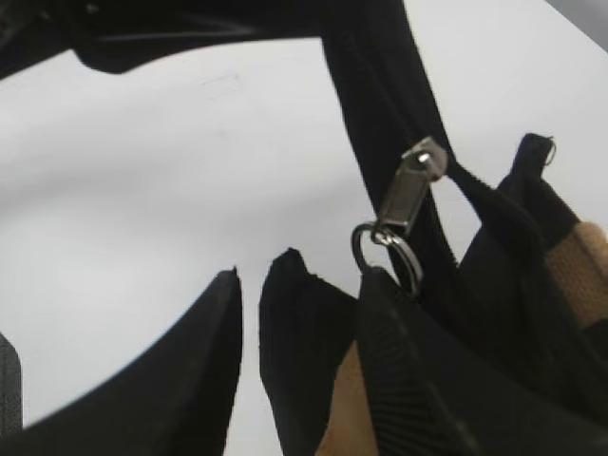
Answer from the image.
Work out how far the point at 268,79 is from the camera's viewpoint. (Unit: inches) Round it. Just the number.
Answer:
18
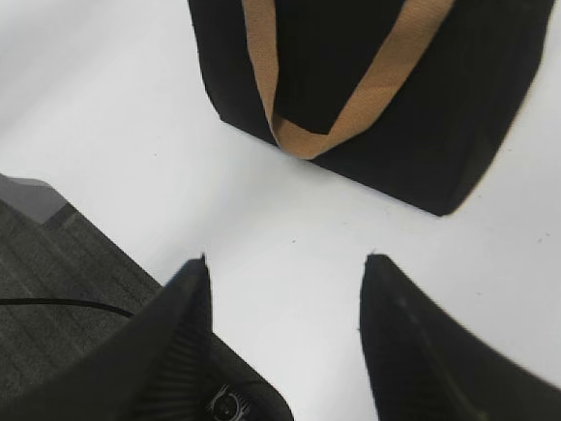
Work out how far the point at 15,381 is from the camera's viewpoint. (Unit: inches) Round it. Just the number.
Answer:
46
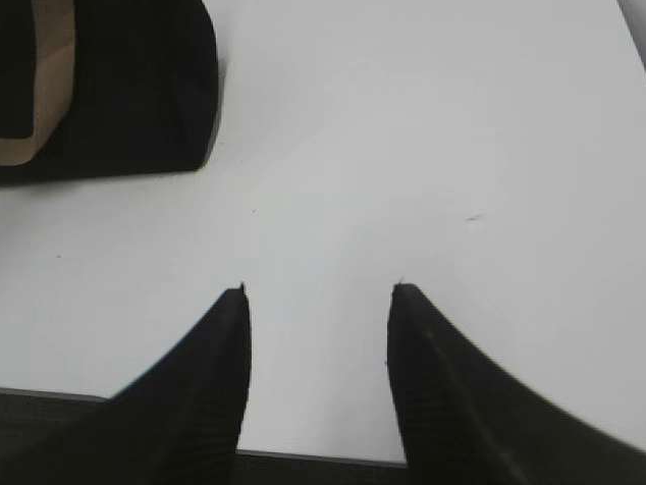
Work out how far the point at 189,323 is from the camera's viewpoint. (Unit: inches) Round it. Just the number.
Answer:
14
